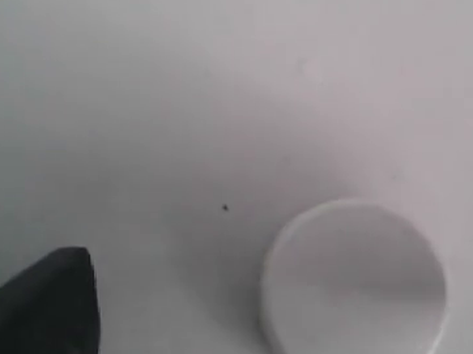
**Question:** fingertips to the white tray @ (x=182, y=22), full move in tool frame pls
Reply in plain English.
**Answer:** The gripper-frame move from the fingertips to the white tray @ (x=182, y=22) is 3.4 cm left, 3.9 cm up and 5.9 cm forward.

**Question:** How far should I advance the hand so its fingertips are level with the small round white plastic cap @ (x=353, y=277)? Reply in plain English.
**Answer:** The approach-axis offset between the TCP and the small round white plastic cap @ (x=353, y=277) is 2.1 cm.

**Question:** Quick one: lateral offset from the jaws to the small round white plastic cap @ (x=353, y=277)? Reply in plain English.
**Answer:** The left/right gap between the gripper fingers and the small round white plastic cap @ (x=353, y=277) measures 0.7 cm right.

